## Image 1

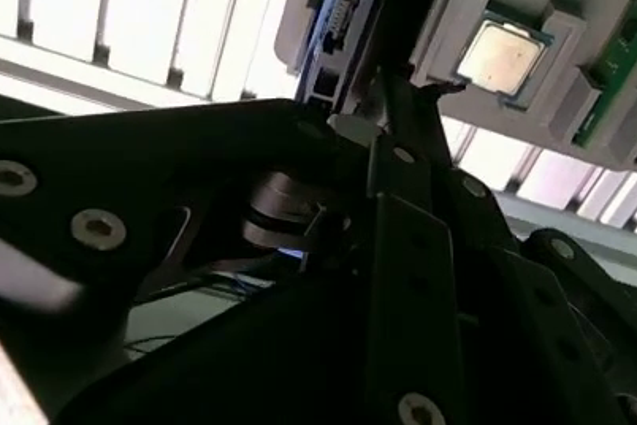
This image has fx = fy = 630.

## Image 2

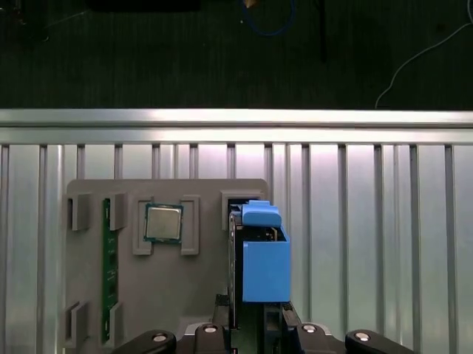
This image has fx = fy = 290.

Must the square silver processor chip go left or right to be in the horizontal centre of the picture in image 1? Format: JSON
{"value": "left"}
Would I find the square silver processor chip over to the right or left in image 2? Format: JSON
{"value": "left"}
